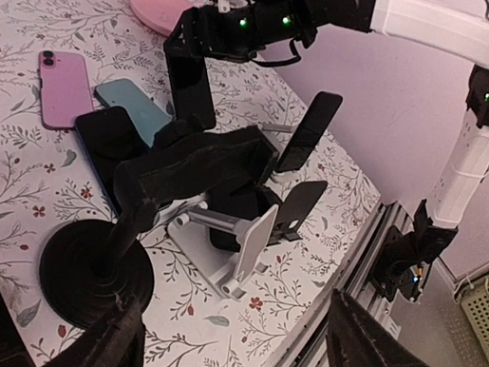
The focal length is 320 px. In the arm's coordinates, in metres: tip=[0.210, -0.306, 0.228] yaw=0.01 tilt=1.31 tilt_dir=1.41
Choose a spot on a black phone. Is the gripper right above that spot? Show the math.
Black phone: at (323, 109)
Spot straight below the gripper: (96, 362)
Gap right in the picture ≈ 0.205 m
Gap up in the picture ≈ 0.346 m
Picture right, in the arm's axes = (cos(yaw), sin(yaw)) = (cos(0.01), sin(0.01)) = (1.000, 0.010)
Picture up, in the arm's axes = (-sin(yaw), cos(yaw)) = (-0.010, 1.000)
Move = gap right × picture right + gap up × picture up = 0.205 × (1.000, 0.010) + 0.346 × (-0.010, 1.000) = (0.202, 0.348) m
Target = tip + move = (0.210, -0.306) + (0.202, 0.348) = (0.412, 0.042) m
Distance to move = √(0.202² + 0.348²) = 0.402 m
Lined up (within 0.02 m)? 0.402 ≥ 0.02, so no
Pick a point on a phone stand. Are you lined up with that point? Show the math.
Phone stand: at (219, 263)
Spot straight below the gripper: (96, 362)
Gap right in the picture ≈ 0.114 m
Gap up in the picture ≈ 0.134 m
Picture right, in the arm's axes = (cos(yaw), sin(yaw)) = (cos(0.01), sin(0.01)) = (1.000, 0.010)
Picture up, in the arm's axes = (-sin(yaw), cos(yaw)) = (-0.010, 1.000)
Move = gap right × picture right + gap up × picture up = 0.114 × (1.000, 0.010) + 0.134 × (-0.010, 1.000) = (0.113, 0.135) m
Target = tip + move = (0.210, -0.306) + (0.113, 0.135) = (0.323, -0.171) m
Distance to move = √(0.113² + 0.135²) = 0.176 m
Lined up (within 0.02 m)? 0.176 ≥ 0.02, so no
